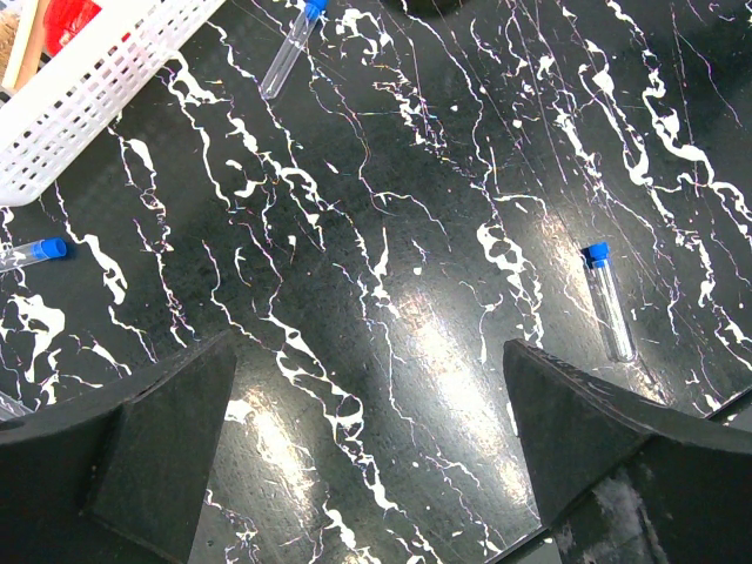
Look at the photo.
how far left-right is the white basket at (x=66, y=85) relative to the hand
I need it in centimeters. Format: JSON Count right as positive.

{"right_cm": -15.0}

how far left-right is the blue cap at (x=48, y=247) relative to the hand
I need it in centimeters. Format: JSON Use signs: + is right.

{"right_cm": -21.3}

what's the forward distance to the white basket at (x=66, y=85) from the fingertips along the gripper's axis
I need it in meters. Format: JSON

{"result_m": 0.134}

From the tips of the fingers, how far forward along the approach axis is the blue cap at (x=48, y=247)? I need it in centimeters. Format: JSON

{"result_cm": 12.7}

